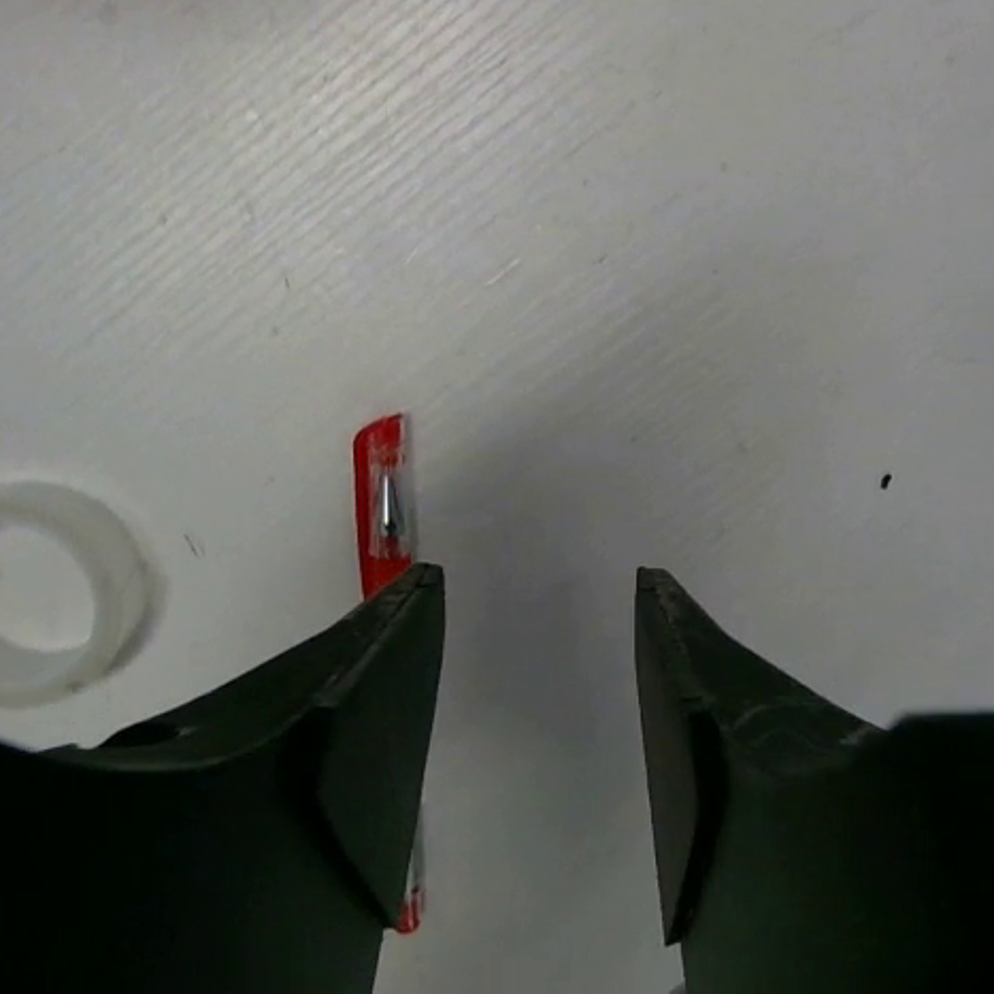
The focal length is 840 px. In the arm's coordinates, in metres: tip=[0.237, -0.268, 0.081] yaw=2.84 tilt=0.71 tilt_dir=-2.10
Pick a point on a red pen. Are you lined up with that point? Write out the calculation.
Red pen: at (386, 494)
Going straight down, the gripper lands at: (497, 501)
Offset right in the picture ≈ -0.028 m
Offset up in the picture ≈ 0.003 m
Picture right, in the arm's axes = (cos(yaw), sin(yaw)) = (cos(2.84), sin(2.84)) = (-0.955, 0.297)
Picture up, in the arm's axes = (-sin(yaw), cos(yaw)) = (-0.297, -0.955)
Move = offset right × picture right + offset up × picture up = -0.028 × (-0.955, 0.297) + 0.003 × (-0.297, -0.955) = (0.026, -0.011) m
Goal = tip + move = (0.237, -0.268) + (0.026, -0.011) = (0.263, -0.279) m
Distance to move = √(0.026² + (-0.011)²) = 0.028 m
Lined up (within 0.02 m)? 0.028 ≥ 0.02, so no
